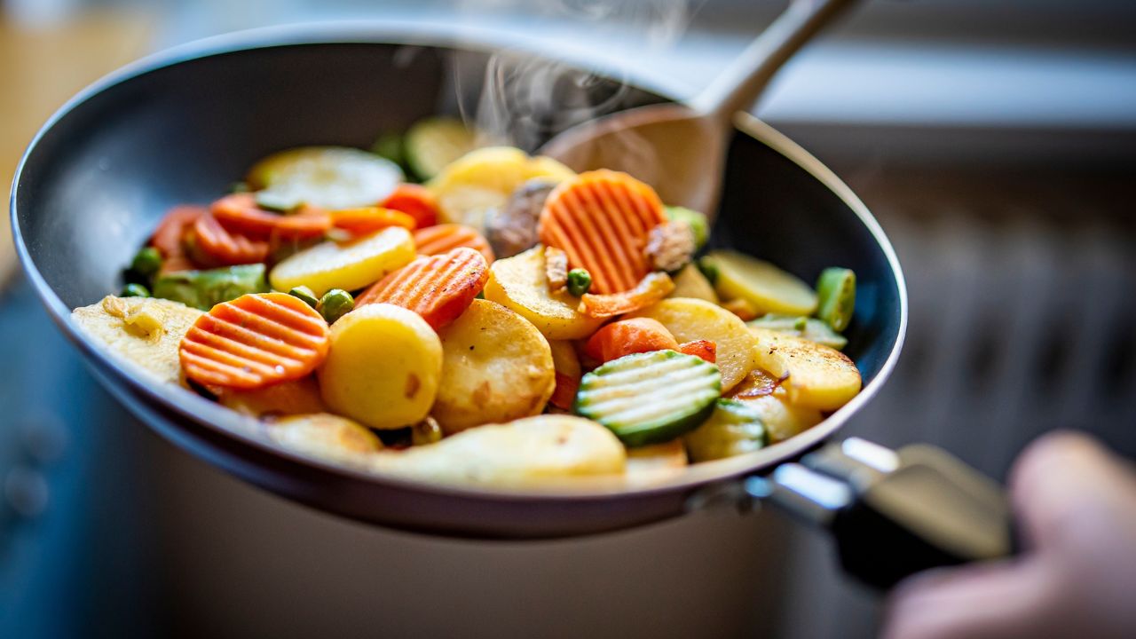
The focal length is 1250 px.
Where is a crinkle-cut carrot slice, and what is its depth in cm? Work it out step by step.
Location: (255, 343)
Endpoints: (179, 355), (327, 330)
Size in pixels = √((327 - 179)² + (355 - 330)²) = 150 px
True size ≈ 4.1 cm
Distance from the camera = focal length × true size / size in pixels = 1250 × 4.1 / 150 = 34.2 cm
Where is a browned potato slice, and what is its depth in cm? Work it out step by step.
Location: (492, 368)
Endpoints: (454, 432), (520, 316)
Size in pixels = √((520 - 454)² + (432 - 316)²) = 133 px
True size ≈ 3.7 cm
Distance from the camera = focal length × true size / size in pixels = 1250 × 3.7 / 133 = 34.8 cm
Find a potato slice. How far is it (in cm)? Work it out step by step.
Location: (514, 453)
Endpoints: (373, 465), (623, 447)
Size in pixels = √((623 - 373)² + (465 - 447)²) = 251 px
True size ≈ 6.3 cm
Distance from the camera = focal length × true size / size in pixels = 1250 × 6.3 / 251 = 31.4 cm
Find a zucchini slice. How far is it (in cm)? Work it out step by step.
Location: (324, 178)
Endpoints: (248, 180), (402, 177)
Size in pixels = √((402 - 248)² + (180 - 177)²) = 154 px
True size ≈ 5.6 cm
Distance from the camera = focal length × true size / size in pixels = 1250 × 5.6 / 154 = 45.5 cm
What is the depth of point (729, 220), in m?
0.47
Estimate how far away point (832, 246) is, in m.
0.42
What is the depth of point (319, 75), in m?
0.49
